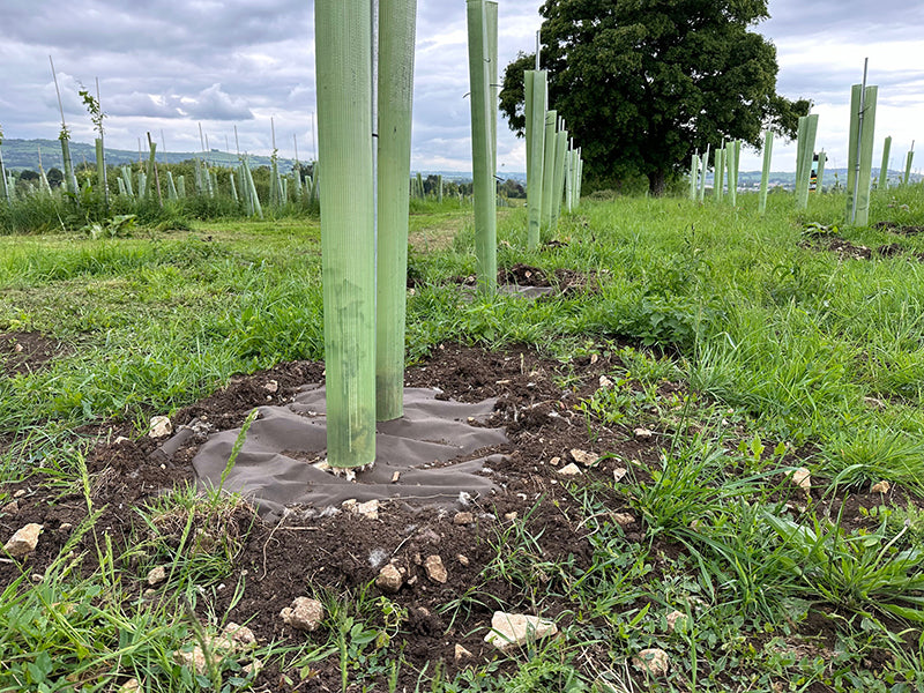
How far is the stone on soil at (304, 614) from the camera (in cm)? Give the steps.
Edges: (279, 614), (324, 614)
True size ≈ 9.0 cm
Size in the image = 324 - 279 = 45 px
Focal length ≈ 590 px
Distance from the camera = focal length × true size / size in the image = 590 × 9.0 / 45 = 118.0 cm
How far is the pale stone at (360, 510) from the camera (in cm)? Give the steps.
Edges: (341, 507), (379, 510)
True size ≈ 9.5 cm
Size in the image = √((379 - 341)² + (510 - 507)²) = 38 px
Distance from the camera = focal length × true size / size in the image = 590 × 9.5 / 38 = 147.5 cm
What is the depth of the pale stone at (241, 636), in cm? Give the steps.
Edges: (222, 632), (256, 643)
True size ≈ 7.1 cm
Size in the image = √((256 - 222)² + (643 - 632)²) = 36 px
Distance from the camera = focal length × true size / size in the image = 590 × 7.1 / 36 = 116.4 cm
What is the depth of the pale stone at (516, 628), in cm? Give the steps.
Edges: (491, 624), (556, 632)
True size ≈ 13.4 cm
Size in the image = √((556 - 491)² + (632 - 624)²) = 65 px
Distance from the camera = focal length × true size / size in the image = 590 × 13.4 / 65 = 121.6 cm
